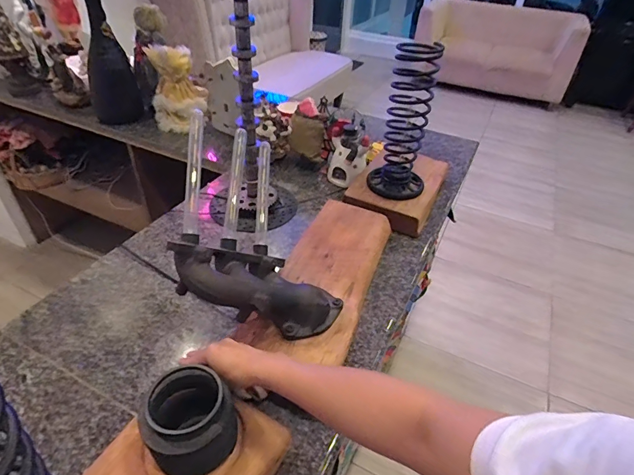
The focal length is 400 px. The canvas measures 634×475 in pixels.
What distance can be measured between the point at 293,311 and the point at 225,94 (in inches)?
36.02

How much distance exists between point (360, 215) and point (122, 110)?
102.0 centimetres

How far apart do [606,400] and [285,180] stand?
1.64 meters

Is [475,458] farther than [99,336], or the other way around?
[99,336]

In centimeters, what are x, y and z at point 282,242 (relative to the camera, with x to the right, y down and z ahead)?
(-7.8, 1.1, 92.7)

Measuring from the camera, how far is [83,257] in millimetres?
2187

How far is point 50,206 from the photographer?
6.621 feet

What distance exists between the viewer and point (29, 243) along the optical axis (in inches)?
88.32

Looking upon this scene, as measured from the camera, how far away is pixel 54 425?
573 millimetres

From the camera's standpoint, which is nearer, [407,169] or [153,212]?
[407,169]

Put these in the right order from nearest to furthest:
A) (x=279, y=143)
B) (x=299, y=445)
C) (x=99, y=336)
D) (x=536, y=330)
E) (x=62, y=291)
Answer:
(x=299, y=445) < (x=99, y=336) < (x=62, y=291) < (x=279, y=143) < (x=536, y=330)

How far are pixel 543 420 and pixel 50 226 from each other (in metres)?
2.45

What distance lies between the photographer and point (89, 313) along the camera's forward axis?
2.428 feet

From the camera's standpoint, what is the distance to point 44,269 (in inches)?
85.24

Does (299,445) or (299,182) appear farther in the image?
(299,182)

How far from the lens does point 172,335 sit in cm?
70.6

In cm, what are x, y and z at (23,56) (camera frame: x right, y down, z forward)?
(-107.1, -66.2, 147.7)

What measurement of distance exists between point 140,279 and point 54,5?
172.4 cm

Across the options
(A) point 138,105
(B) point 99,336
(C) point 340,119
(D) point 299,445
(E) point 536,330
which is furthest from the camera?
(E) point 536,330

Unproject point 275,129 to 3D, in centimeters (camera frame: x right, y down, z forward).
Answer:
(-12.1, -31.2, 117.1)

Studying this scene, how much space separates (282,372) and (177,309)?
34.9cm

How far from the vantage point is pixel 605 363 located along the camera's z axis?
1.88 meters

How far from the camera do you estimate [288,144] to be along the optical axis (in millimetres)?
1259
